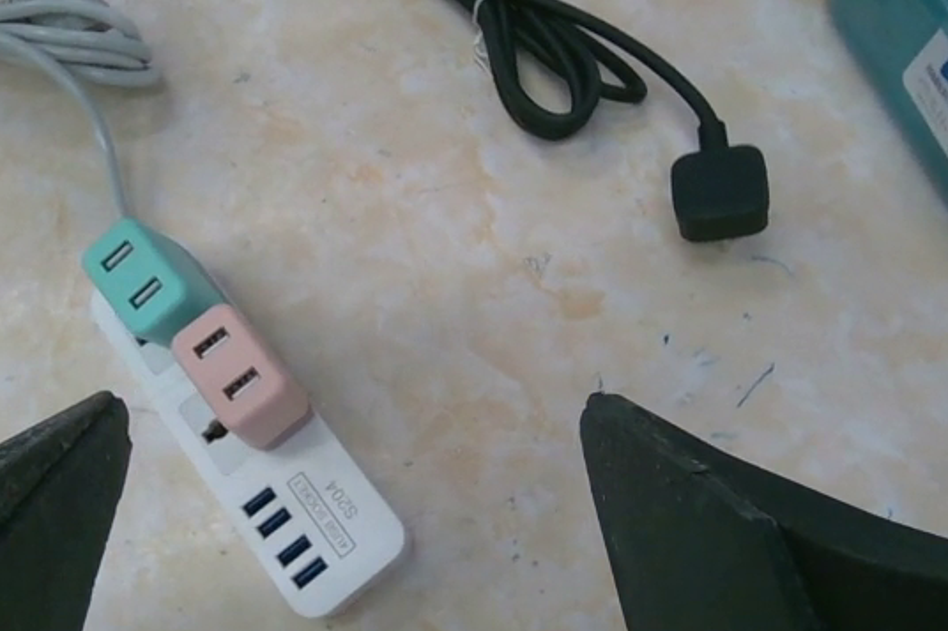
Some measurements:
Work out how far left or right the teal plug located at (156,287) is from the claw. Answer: Left 7.1 cm.
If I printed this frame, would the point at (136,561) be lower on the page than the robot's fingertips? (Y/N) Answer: Y.
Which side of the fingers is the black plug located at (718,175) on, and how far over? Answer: Right 13.9 cm.
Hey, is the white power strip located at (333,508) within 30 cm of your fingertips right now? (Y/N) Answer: Y.
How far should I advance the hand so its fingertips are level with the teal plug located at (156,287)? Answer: 9.2 cm.
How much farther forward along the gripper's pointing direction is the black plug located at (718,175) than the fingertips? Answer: 15.4 cm.
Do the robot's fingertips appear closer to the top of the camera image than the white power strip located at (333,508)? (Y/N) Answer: Y.
